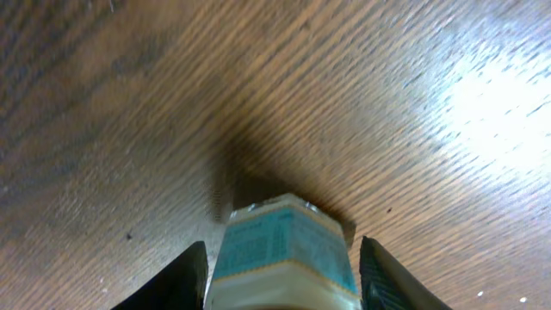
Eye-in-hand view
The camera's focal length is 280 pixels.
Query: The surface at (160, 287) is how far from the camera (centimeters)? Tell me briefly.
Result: 6.4 cm, roughly.
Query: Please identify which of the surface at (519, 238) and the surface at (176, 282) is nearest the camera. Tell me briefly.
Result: Looks like the surface at (176, 282).
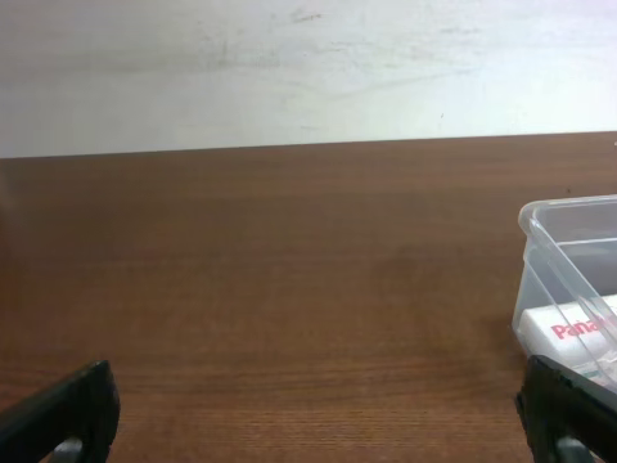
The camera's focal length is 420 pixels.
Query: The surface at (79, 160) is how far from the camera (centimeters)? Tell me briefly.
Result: 63.6 cm, roughly.
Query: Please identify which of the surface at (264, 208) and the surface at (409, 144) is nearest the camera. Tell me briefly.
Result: Looks like the surface at (264, 208).
